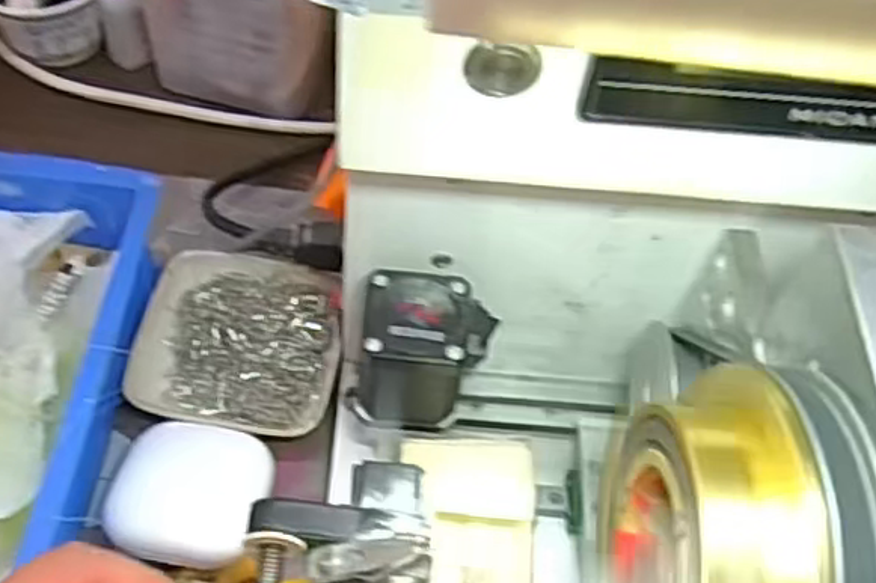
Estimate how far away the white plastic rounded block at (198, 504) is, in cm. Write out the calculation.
Edges: (105, 494), (270, 494)
True span ≈ 7.3 cm
Span in the image = 270 − 105 = 165 px
Focal length ≈ 930 px
Depth = focal length × true span / span in the image = 930 × 7.3 / 165 = 41.1 cm
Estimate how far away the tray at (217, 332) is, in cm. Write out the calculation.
Edges: (131, 344), (341, 343)
True span ≈ 10.4 cm
Span in the image = √((341 − 131)² + (344 − 343)²) = 210 px
Depth = focal length × true span / span in the image = 930 × 10.4 / 210 = 46.1 cm
